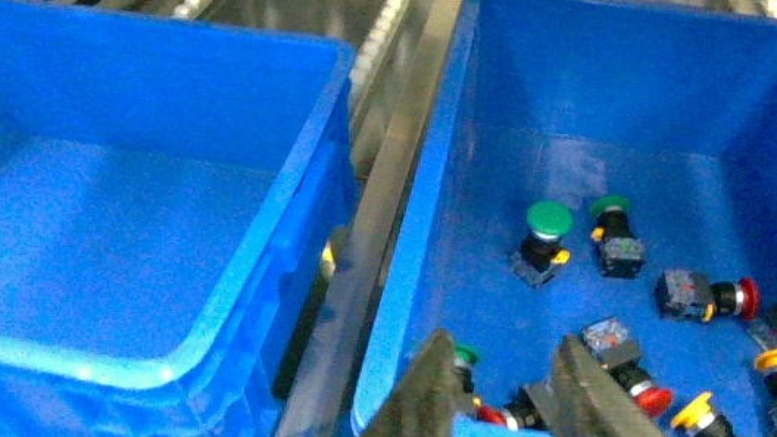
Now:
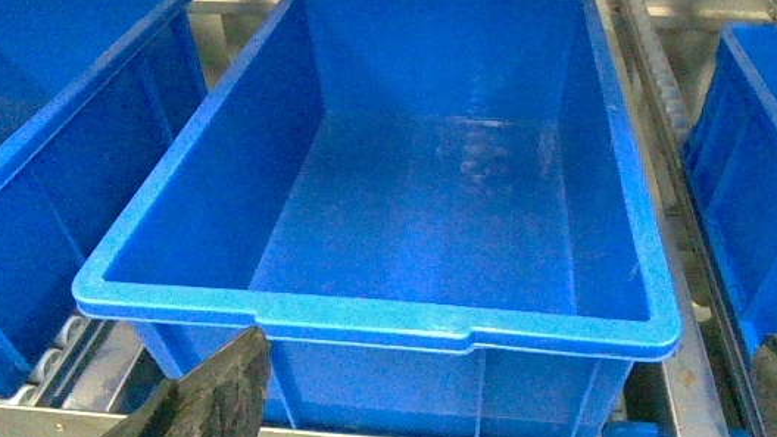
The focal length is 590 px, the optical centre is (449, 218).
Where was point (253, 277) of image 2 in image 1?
hidden
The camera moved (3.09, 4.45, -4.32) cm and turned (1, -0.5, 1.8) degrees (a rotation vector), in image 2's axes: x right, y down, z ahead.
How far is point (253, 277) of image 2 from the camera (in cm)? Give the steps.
In image 1: hidden, so can't triangulate
Depth by eye ≈ 55.6 cm
